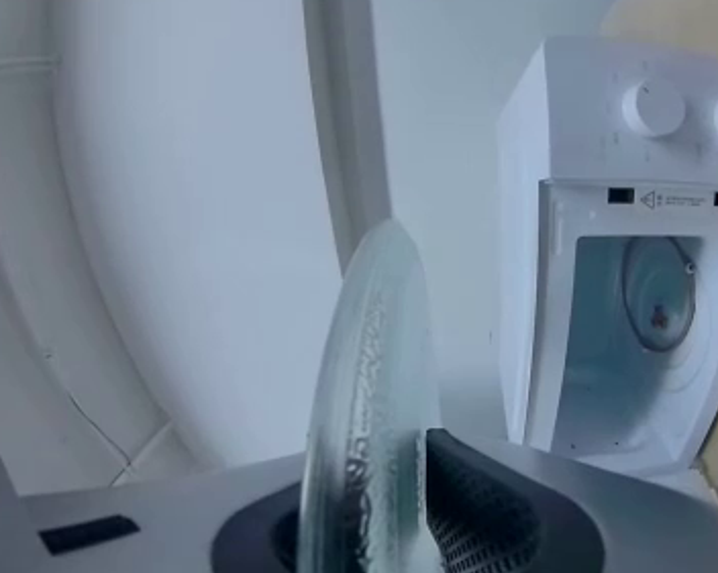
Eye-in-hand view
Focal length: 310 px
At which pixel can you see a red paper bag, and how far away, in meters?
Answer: I can't answer that: there isn't a red paper bag in the photo.
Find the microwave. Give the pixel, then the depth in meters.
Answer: 649,243, 0.310 m
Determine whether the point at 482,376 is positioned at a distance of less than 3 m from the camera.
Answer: yes
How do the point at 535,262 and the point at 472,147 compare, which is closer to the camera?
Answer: the point at 535,262
